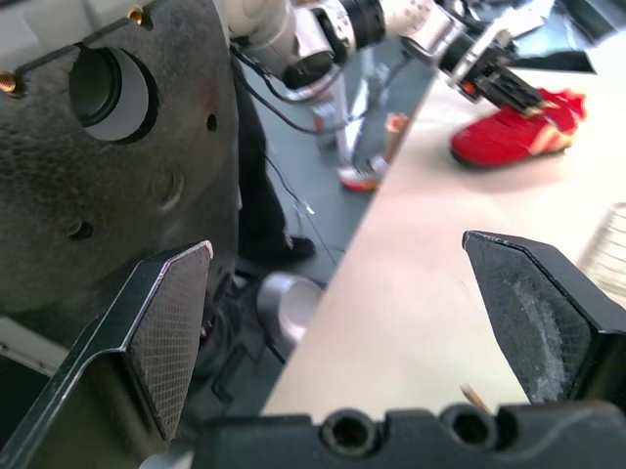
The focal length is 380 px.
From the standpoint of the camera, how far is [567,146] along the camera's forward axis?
0.419 m

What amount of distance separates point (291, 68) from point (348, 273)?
211mm

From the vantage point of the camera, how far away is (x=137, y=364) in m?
0.063

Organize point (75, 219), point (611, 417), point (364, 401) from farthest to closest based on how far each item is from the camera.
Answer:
point (364, 401)
point (75, 219)
point (611, 417)

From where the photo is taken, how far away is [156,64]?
0.648 feet

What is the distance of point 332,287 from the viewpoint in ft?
1.211

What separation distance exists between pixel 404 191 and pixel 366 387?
0.231 meters

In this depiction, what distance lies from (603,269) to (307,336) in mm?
236

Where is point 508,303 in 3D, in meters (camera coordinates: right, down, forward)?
(0.043, 0.015, 0.083)

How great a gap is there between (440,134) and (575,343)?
1.590ft

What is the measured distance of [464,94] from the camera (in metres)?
0.462

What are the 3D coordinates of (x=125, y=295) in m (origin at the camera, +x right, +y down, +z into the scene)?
(-0.035, 0.011, 0.071)

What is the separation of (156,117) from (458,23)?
382 millimetres

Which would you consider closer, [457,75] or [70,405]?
[70,405]

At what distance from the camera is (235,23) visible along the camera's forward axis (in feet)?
1.047

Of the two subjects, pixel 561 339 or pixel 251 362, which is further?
pixel 251 362

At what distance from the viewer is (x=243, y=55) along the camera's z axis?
36.8 cm

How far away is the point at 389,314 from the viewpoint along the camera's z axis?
1.106 ft

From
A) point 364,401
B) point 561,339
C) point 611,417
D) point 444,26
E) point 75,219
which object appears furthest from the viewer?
point 444,26

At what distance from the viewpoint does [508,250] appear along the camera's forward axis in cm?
8.1

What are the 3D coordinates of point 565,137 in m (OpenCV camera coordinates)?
(0.276, -0.106, 0.408)

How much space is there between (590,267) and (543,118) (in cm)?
20.4

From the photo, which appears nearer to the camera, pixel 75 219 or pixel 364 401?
pixel 75 219
